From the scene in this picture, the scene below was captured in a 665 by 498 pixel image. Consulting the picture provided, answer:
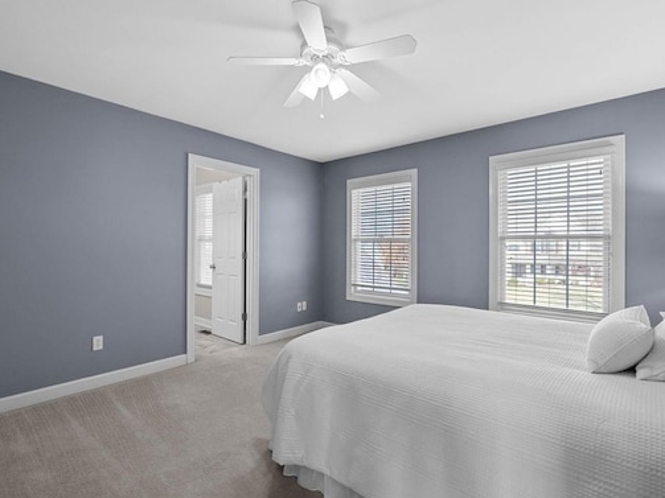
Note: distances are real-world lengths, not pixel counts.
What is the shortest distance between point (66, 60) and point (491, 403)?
3244 mm

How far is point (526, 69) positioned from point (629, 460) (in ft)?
8.16

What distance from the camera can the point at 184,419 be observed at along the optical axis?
2602mm

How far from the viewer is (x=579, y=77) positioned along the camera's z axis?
2693mm

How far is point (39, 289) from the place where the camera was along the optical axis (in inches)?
111

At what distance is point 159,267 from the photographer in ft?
11.7

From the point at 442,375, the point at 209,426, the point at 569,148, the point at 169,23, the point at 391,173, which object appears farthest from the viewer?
the point at 391,173

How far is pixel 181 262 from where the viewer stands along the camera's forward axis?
12.3 ft

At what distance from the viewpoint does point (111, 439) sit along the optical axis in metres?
2.32

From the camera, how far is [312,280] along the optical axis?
210 inches

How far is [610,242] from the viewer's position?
3.15 meters

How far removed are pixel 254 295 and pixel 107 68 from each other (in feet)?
9.09

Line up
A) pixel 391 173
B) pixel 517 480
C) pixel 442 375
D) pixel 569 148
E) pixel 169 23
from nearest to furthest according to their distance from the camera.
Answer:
pixel 517 480 < pixel 442 375 < pixel 169 23 < pixel 569 148 < pixel 391 173

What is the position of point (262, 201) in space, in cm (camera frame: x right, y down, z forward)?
(-89, -60, 459)

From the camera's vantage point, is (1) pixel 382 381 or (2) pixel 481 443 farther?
(1) pixel 382 381

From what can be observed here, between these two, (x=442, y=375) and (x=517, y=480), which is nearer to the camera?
(x=517, y=480)

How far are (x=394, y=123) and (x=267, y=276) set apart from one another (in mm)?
2417

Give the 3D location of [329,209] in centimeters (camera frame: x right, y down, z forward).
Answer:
(-4, -58, 534)

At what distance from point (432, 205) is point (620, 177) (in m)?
1.73

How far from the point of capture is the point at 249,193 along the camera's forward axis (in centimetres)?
450

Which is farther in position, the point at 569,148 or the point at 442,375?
the point at 569,148

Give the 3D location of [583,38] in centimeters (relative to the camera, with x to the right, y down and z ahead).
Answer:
(152, -127, 219)

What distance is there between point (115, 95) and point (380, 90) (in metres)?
2.24
